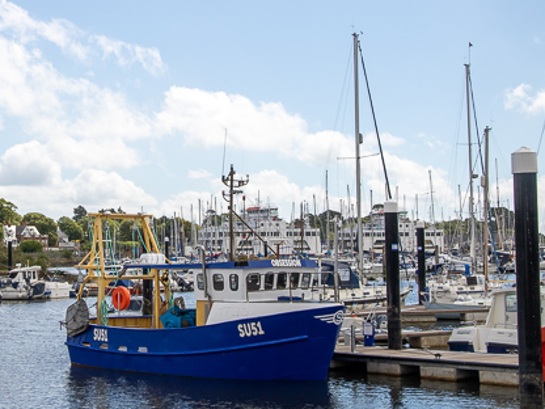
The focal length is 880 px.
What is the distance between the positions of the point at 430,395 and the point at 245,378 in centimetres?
457

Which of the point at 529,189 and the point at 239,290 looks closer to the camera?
the point at 529,189

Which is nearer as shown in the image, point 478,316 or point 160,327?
point 160,327

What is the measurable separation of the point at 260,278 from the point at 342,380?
3.48 m

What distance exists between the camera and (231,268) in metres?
24.6

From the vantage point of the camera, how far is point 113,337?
1029 inches

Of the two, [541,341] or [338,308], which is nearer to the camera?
[541,341]

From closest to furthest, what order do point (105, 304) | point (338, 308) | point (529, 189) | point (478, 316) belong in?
point (529, 189) → point (338, 308) → point (105, 304) → point (478, 316)

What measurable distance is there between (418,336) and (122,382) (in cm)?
1072

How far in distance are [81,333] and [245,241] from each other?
787cm

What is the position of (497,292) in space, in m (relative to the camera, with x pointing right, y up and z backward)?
(6.72, -2.68, -28.80)

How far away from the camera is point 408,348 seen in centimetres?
2916

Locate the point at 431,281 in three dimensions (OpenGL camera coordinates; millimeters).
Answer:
(9897, -4854, -59328)

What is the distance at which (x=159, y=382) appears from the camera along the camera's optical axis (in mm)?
24618

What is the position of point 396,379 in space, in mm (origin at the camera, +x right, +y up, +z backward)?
(3165, -4610, -24526)

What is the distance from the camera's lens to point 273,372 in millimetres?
23266

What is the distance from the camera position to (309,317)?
22.9 meters

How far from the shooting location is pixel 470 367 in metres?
23.2

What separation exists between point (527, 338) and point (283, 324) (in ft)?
35.1

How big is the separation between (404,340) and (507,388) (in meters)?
7.98

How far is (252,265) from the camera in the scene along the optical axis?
24.8 metres

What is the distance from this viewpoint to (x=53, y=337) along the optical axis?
130 feet

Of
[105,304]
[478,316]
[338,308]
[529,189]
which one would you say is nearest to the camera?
[529,189]
